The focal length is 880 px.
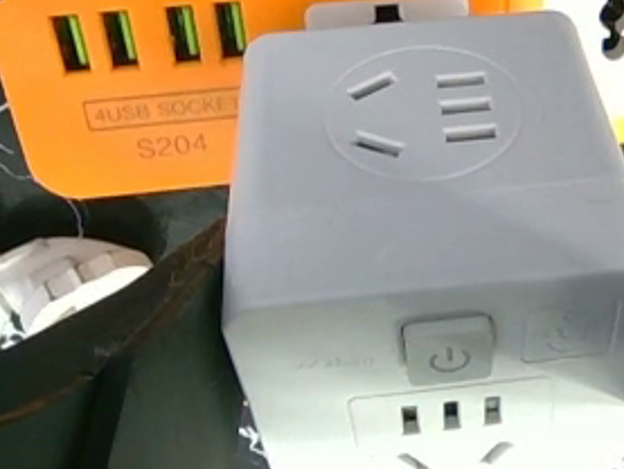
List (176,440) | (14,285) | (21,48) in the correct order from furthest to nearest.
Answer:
(14,285)
(21,48)
(176,440)

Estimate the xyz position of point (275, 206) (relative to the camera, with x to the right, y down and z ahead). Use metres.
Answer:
(-0.005, -0.004, 0.125)

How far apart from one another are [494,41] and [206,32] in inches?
2.48

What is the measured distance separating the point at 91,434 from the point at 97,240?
0.544ft

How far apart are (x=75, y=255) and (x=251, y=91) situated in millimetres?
102

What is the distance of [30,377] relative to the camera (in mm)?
88

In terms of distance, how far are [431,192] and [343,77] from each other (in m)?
0.03

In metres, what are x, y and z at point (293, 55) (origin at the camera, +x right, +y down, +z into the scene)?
(-0.003, -0.030, 0.147)

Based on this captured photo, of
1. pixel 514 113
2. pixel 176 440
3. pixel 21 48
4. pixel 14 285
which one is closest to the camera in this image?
pixel 176 440

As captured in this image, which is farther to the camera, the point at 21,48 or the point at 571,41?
the point at 21,48

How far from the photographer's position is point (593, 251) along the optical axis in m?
0.11

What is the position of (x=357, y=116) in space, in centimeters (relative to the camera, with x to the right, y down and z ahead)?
(0.7, -1.8, 13.5)

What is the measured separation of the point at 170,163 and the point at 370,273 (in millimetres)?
91

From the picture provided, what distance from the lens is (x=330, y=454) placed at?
139mm

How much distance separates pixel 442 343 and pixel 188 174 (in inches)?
3.71

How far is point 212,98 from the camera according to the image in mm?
187

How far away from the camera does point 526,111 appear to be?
0.430ft

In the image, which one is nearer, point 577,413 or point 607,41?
point 577,413

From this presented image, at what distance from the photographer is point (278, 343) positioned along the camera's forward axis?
0.12 metres

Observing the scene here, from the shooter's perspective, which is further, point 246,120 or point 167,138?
point 167,138

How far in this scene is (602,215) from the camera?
117mm

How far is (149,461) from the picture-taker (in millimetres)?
100

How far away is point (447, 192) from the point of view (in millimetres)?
123
